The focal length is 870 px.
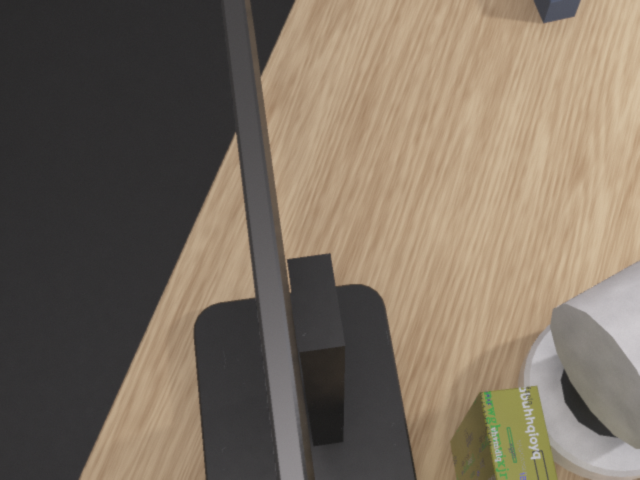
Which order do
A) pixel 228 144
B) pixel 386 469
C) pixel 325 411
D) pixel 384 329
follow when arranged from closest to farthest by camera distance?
1. pixel 325 411
2. pixel 386 469
3. pixel 384 329
4. pixel 228 144

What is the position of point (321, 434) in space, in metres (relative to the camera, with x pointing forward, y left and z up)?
(0.675, -0.001, -0.151)

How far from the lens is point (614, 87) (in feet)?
2.825

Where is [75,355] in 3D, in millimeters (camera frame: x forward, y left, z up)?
(1437, 404, -191)

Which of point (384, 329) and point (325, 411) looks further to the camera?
point (384, 329)

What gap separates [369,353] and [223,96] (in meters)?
0.989

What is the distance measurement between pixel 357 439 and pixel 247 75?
49.1 centimetres

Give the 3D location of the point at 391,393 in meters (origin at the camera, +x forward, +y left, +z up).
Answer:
(0.731, -0.060, -0.129)

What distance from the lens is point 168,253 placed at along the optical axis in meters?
1.508

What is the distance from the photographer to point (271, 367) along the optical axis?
0.240 m

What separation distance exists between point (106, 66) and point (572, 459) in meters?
1.264

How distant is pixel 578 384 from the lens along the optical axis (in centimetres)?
60.8

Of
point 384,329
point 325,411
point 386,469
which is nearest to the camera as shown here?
point 325,411

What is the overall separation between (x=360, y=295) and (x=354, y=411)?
0.339 feet

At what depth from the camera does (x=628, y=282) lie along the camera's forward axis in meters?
0.554

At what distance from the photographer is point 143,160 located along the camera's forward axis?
1584 mm

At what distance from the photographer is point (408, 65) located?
877 millimetres

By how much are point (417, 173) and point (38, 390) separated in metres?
0.862

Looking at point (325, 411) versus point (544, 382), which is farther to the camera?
point (544, 382)

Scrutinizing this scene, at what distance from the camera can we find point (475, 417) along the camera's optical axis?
595 mm

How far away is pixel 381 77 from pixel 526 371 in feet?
1.089

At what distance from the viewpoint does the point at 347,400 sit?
730mm

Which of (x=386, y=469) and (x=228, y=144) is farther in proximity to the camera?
(x=228, y=144)
